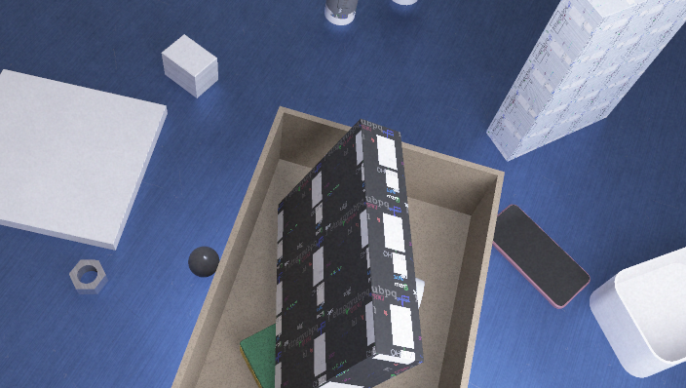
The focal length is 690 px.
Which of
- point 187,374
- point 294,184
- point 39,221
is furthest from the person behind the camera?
point 294,184

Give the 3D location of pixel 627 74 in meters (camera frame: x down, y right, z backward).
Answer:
(-0.167, 0.397, -0.965)

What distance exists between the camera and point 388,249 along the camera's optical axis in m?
0.688

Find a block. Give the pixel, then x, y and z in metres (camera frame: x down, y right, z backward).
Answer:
(190,65), at (-0.183, -0.217, -0.975)

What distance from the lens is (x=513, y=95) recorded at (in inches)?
37.61

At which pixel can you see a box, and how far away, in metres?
(346, 276), 0.701 metres

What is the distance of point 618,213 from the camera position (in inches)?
39.95

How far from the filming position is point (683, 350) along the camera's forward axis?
923 millimetres

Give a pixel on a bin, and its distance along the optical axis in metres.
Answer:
(670, 308), 0.950 metres

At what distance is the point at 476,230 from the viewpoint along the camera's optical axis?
2.988 feet

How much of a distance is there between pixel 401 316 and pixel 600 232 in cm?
46.8

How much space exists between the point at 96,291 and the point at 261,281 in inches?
8.08

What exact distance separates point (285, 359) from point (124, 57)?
21.32 inches

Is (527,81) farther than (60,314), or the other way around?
(527,81)

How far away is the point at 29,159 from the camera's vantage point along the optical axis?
0.911 m

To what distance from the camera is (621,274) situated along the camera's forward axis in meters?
0.898

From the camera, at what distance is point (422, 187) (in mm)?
948

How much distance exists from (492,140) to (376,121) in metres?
0.178

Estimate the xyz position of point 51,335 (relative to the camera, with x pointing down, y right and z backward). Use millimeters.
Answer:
(172, -354, -829)
